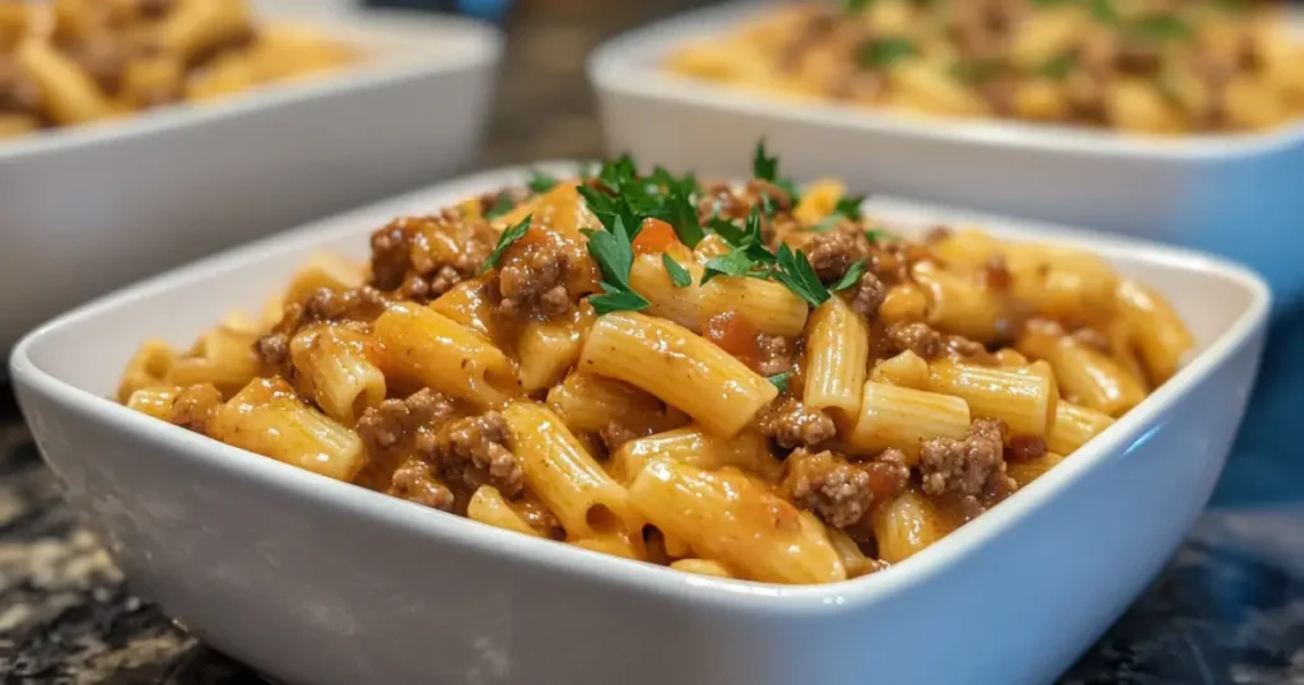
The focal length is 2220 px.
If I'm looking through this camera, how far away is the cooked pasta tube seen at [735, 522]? 0.358 metres.
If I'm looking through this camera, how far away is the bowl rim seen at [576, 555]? 0.330 metres.
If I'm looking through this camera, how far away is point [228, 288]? 0.479 metres.
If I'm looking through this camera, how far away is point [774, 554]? 0.353 metres.
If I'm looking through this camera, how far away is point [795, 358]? 0.394 metres.
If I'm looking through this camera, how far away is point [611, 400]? 0.390 metres.
